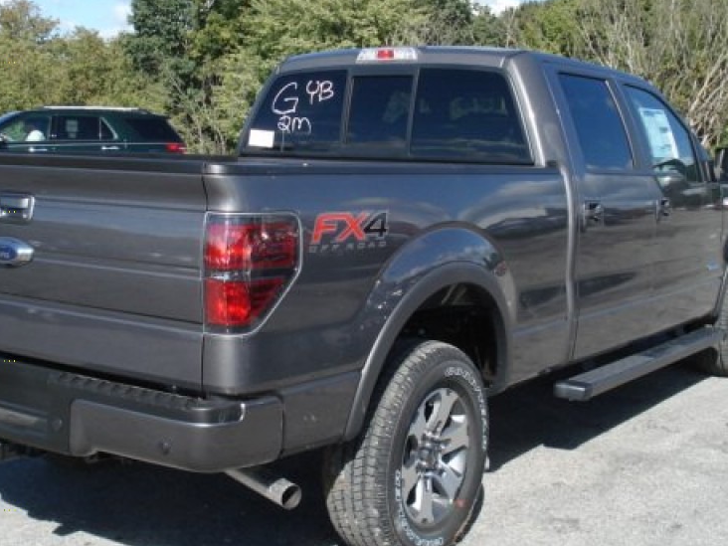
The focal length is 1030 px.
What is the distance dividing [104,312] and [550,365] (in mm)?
2318

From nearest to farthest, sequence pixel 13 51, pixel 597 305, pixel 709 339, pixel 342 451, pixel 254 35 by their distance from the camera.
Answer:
pixel 342 451 → pixel 597 305 → pixel 709 339 → pixel 13 51 → pixel 254 35

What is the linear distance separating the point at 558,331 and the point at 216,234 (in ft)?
7.28

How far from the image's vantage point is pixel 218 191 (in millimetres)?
3191

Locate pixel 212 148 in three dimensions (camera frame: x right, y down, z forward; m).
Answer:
(-3.75, -3.07, 25.24)

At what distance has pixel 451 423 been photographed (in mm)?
4275

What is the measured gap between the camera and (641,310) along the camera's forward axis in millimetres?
5717

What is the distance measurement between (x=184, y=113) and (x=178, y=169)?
1261 inches

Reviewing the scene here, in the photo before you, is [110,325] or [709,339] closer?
[110,325]

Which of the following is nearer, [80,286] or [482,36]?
[80,286]

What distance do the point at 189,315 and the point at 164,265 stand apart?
19cm

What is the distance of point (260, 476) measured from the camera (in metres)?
3.62

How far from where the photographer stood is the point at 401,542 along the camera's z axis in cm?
391

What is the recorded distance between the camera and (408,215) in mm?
3862

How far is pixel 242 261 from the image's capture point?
320 cm

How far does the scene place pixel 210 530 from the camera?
441cm

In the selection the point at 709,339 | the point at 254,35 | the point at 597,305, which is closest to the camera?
the point at 597,305

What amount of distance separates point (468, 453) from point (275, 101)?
8.04 ft

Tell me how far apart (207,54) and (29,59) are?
688 inches

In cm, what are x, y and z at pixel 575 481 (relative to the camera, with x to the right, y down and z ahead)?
(104, 103, 518)

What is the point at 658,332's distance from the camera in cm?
611

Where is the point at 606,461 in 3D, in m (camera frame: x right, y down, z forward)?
(1.27, 0.99, 5.52)

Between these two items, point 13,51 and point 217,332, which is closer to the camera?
point 217,332
